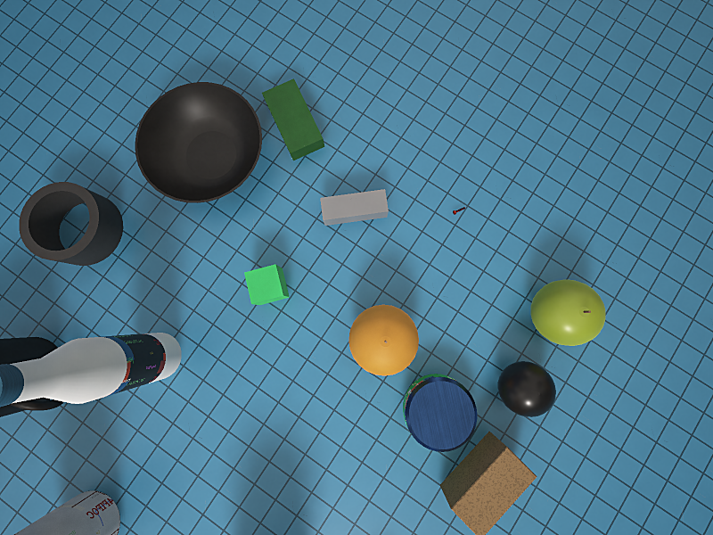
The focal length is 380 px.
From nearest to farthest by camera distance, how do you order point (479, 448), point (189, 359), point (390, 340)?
point (390, 340)
point (479, 448)
point (189, 359)

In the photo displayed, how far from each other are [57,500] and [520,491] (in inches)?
21.77

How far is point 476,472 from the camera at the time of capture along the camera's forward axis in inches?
16.66

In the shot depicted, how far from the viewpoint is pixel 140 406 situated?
0.483 m

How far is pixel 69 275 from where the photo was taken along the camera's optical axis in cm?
50.7

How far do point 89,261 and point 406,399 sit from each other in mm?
444

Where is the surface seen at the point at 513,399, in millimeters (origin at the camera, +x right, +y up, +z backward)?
(178, -149, -428)

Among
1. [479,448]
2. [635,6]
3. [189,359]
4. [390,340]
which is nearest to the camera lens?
[390,340]

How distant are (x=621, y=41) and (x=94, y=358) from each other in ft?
2.507

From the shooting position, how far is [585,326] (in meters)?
0.419

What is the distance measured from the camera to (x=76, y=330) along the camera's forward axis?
49.7 centimetres

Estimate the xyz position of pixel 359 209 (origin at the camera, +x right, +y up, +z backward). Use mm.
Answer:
(4, 74, -484)

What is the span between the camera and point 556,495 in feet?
1.515

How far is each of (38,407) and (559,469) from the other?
611 millimetres

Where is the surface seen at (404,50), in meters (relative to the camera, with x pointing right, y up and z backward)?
(0.069, 0.312, -0.543)

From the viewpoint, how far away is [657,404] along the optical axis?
1.556 ft

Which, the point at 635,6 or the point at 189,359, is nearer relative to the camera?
the point at 189,359

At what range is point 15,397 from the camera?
274mm

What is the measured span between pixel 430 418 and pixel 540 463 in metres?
0.158

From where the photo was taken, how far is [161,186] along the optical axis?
19.01 inches

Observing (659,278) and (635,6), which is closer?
(659,278)

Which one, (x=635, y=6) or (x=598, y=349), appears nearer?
(x=598, y=349)

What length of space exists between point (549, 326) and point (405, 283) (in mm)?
176
